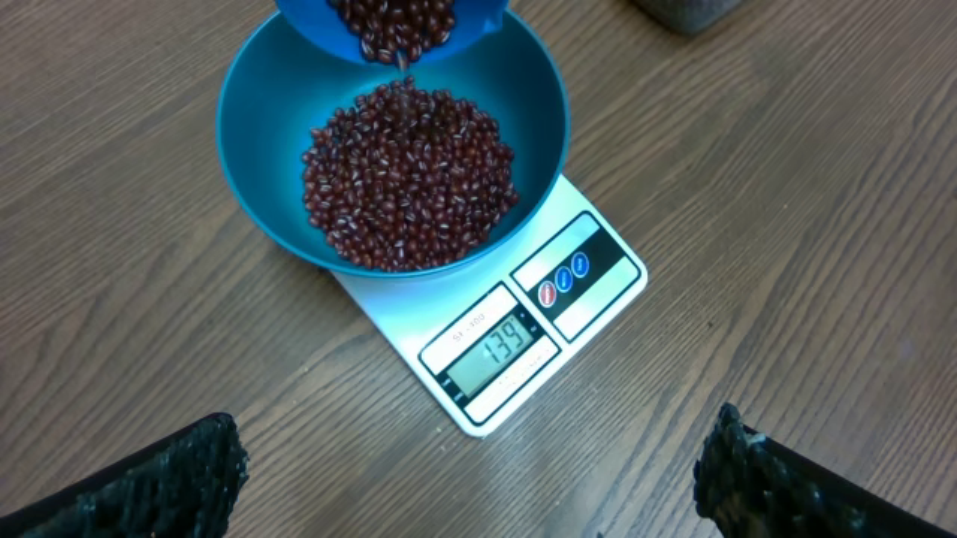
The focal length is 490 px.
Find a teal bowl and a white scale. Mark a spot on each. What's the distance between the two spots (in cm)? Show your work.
Teal bowl: at (290, 82), depth: about 26.9 cm
White scale: at (486, 323), depth: about 28.9 cm
Difference in the image plane: about 17.5 cm
Depth difference = 28.9 - 26.9 = 2.0 cm
Distance = sqrt(difference in the image plane^2 + depth difference^2) = sqrt(17.5^2 + 2.0^2) = 17.6 cm
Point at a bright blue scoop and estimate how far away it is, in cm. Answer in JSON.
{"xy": [326, 30], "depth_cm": 19.1}
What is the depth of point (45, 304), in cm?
29.4
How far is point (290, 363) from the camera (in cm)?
29.2
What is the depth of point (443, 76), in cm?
30.3
